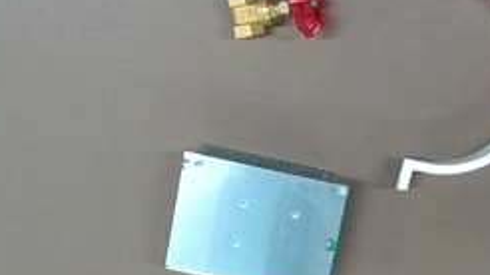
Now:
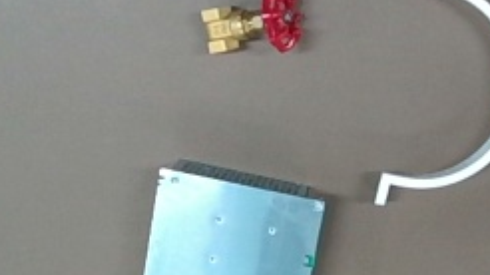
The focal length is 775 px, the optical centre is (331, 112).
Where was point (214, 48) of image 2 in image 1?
[239, 33]
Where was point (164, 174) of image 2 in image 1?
[188, 158]
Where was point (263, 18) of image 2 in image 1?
[290, 4]
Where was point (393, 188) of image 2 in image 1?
[415, 174]
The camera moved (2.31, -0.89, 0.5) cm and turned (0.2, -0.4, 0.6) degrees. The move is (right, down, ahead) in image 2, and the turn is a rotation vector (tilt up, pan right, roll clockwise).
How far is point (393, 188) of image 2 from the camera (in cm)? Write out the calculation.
In image 1: (415, 174)
Lens distortion: small
Without the rotation = (415, 174) rotated by (-0.2, 0.4, -0.6) degrees = (421, 176)
Disparity in x = 421 − 393 = 28 px
Pixels from centre = 421 − 331 = 90 px
Depth = (focal length × move right − pixels from centre × move ahead) / disparity = (775 × 2.31 − 90 × 0.5) / 28 = (1790.25 − 45) / 28 = 1745.25 / 28 = 62.3 cm
